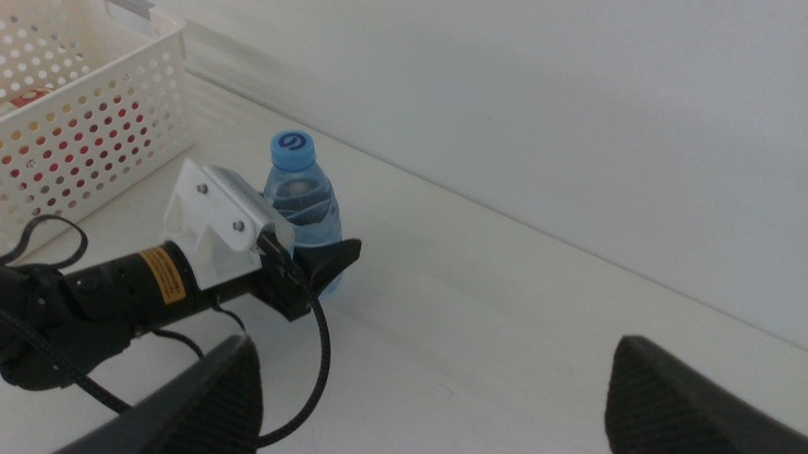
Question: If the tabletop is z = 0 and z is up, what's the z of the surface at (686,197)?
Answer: 0.118 metres.

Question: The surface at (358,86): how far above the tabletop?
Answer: 0.091 metres.

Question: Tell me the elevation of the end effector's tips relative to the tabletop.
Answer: 0.339 metres.

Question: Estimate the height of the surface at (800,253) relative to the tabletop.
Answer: 0.108 metres.

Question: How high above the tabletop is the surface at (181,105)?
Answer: 0.072 metres.

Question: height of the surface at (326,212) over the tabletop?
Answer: 0.128 metres.

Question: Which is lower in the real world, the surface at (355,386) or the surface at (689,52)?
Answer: The surface at (355,386).

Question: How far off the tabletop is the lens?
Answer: 0.446 metres.

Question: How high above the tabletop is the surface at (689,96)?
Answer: 0.210 metres.

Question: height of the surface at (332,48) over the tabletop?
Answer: 0.126 metres.

